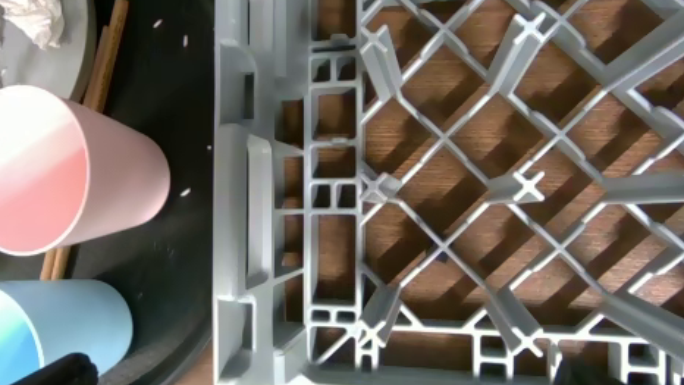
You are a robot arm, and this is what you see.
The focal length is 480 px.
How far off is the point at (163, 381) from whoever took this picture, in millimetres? Somewhere near 267 mm.
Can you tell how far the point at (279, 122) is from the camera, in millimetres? Depth: 252 mm.
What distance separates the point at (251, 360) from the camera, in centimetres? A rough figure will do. The depth is 19 cm.
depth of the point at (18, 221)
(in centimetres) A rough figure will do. I'd estimate 23 cm.
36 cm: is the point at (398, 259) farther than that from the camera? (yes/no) No
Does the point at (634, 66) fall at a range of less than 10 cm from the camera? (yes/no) No
